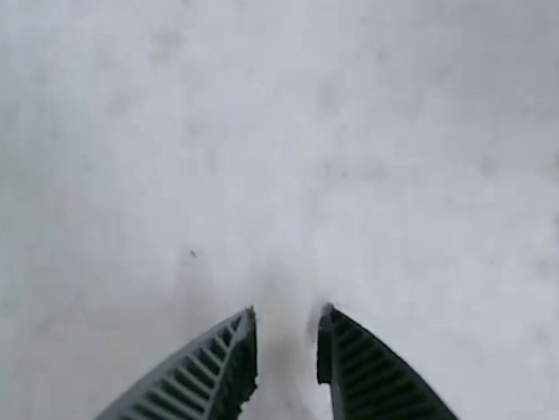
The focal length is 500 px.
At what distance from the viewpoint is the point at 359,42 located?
0.155m

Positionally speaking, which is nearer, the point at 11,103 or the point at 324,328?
the point at 324,328

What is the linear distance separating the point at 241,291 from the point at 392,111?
6.9cm

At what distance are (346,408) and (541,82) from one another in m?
0.110

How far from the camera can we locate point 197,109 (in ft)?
0.520

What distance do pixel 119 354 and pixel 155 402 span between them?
59 millimetres

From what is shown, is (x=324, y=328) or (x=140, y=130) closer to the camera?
(x=324, y=328)

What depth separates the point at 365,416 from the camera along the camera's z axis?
0.285ft

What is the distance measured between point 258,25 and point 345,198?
62 millimetres

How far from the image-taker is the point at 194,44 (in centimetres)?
16.3

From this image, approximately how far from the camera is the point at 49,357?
0.488 ft

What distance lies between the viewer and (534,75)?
146 millimetres

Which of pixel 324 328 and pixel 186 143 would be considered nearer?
pixel 324 328

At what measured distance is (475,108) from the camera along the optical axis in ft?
0.480

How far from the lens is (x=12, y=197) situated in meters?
0.161

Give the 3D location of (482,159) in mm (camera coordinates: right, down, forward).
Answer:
(57, -14, 143)

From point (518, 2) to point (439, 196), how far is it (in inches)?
2.45

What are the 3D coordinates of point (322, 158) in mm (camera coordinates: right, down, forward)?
(13, -15, 150)

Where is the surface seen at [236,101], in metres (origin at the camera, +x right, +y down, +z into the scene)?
(-0.013, -0.033, 0.157)

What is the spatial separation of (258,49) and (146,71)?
3.6 centimetres

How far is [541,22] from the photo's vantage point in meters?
0.148
